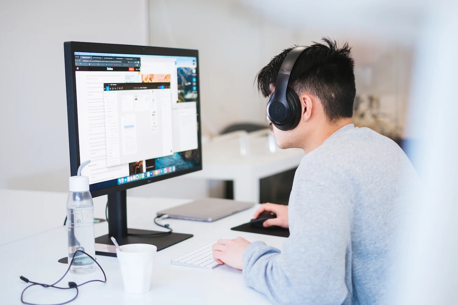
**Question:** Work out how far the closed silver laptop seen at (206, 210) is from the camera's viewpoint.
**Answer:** About 2.319 meters.

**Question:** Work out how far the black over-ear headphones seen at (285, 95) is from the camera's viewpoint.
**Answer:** About 1.694 meters.

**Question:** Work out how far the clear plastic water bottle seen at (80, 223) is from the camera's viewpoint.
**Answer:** About 1.747 meters.

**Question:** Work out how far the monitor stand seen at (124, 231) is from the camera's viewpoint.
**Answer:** About 1.991 meters.

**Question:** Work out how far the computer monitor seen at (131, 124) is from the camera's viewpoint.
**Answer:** About 1.908 meters.

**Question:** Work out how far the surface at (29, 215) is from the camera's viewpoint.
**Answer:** About 2.113 meters.

